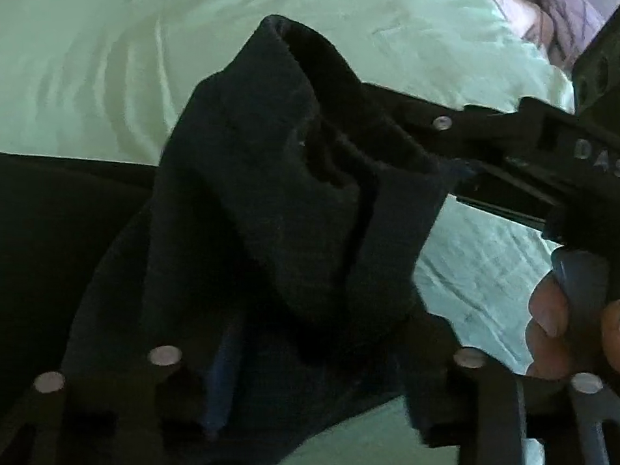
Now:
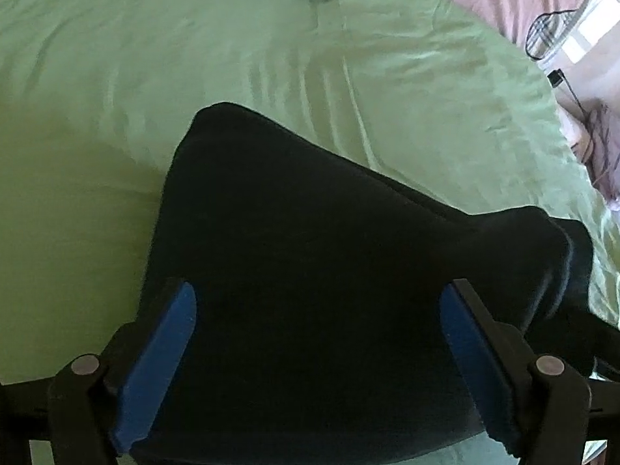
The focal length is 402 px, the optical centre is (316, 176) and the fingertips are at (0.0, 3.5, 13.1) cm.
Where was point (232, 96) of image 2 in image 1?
[12, 115]
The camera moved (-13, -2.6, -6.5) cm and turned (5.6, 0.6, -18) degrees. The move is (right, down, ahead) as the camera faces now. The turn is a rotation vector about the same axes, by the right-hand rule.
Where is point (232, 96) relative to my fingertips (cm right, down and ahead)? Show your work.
Match in image 1: (12, 115)
Lens distortion: too large to triangulate
Depth by eye ~ 28.8 cm
Right of the camera ~ -6.2 cm
Down from the camera ~ -5.9 cm
Offset = (right, down, depth) - fingertips = (-6.2, -5.9, 28.8) - (0.0, 3.5, 13.1) = (-6.2, -9.4, 15.7) cm
Is that point where the fingertips would close? no
